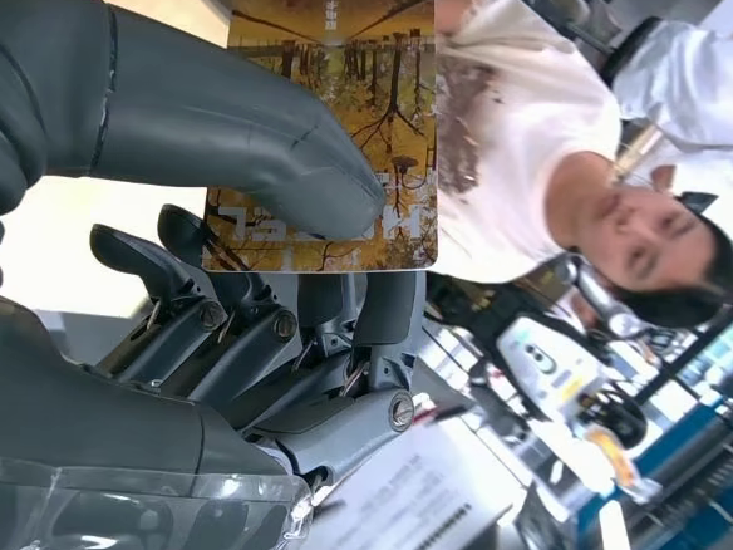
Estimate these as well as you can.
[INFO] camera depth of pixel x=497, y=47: 0.90 m
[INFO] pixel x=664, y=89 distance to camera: 1.57 m
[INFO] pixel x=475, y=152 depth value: 0.90 m
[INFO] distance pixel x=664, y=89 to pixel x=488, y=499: 6.21 m
